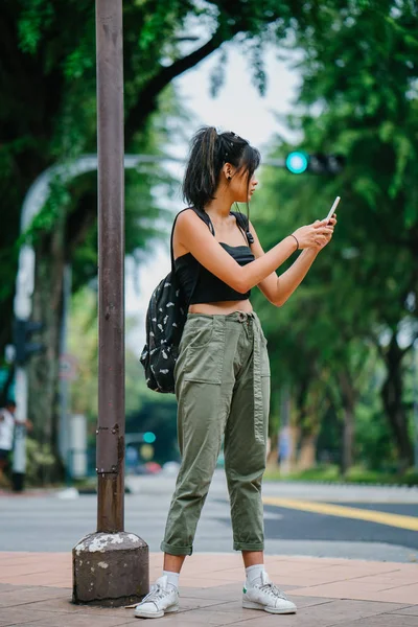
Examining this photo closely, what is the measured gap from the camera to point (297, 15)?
15508 millimetres

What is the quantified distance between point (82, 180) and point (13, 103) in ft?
6.96

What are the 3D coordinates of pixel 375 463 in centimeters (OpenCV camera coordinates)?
(627, 564, 4331)

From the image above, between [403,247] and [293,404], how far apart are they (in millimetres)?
19826

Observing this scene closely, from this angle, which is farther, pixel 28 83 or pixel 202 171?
pixel 28 83

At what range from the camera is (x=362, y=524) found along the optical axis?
9844mm

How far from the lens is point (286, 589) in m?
5.29

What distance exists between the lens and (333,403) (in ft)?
131

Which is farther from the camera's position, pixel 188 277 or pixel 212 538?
pixel 212 538

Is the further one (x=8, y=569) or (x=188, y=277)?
(x=8, y=569)

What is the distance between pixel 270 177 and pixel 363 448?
2503 cm

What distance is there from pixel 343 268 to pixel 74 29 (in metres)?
9.28

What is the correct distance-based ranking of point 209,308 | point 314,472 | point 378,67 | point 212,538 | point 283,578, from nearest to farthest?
point 209,308
point 283,578
point 212,538
point 378,67
point 314,472

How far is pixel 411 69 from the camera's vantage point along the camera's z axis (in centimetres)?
1720

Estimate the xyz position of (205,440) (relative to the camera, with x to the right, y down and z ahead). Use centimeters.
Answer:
(-1, 50, 455)

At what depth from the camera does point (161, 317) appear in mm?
4695

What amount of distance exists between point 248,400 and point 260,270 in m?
0.54

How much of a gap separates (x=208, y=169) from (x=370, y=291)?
62.2 feet

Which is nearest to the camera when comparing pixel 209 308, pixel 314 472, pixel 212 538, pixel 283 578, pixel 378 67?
pixel 209 308

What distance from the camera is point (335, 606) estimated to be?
186 inches

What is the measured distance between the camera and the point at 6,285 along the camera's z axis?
1952 cm

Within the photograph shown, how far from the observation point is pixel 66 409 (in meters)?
25.8

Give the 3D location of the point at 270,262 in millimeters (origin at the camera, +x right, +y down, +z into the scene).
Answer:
(244, -202, 4598)
